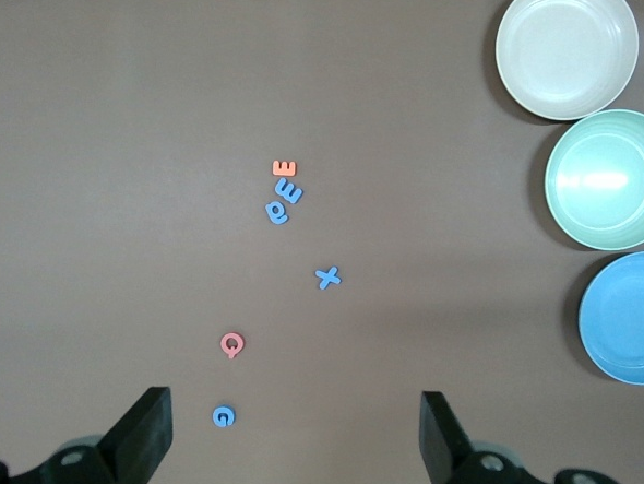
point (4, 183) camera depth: 623 millimeters.
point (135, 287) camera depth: 630 millimeters.
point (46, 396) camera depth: 638 millimeters.
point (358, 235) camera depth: 626 millimeters.
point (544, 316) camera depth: 631 millimeters.
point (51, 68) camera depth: 616 millimeters.
